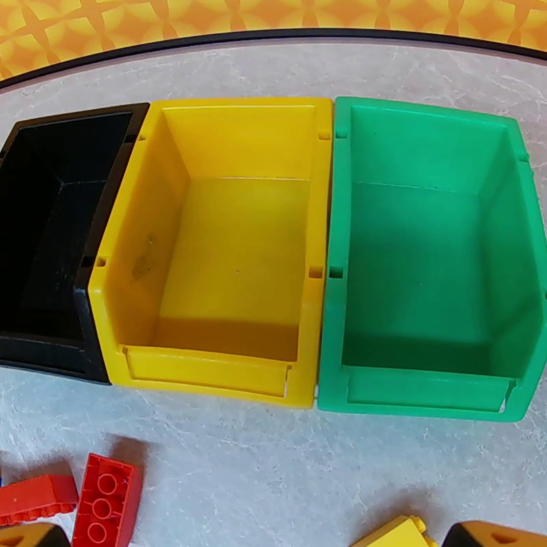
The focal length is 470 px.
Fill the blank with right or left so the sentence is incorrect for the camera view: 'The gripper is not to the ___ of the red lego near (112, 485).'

Right.

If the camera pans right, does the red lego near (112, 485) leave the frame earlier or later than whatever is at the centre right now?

Earlier.

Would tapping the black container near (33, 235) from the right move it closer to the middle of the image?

No.

